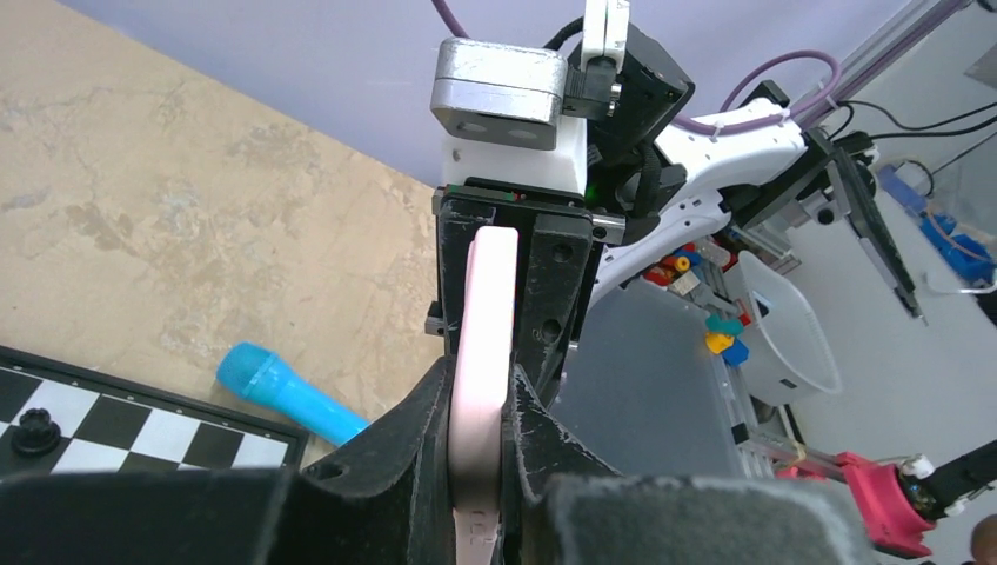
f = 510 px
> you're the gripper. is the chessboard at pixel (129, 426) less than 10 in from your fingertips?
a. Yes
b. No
b
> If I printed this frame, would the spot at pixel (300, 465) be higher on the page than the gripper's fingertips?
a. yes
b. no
b
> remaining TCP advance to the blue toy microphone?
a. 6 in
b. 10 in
a
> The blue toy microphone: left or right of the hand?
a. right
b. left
b
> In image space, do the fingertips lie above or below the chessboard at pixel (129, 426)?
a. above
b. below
a
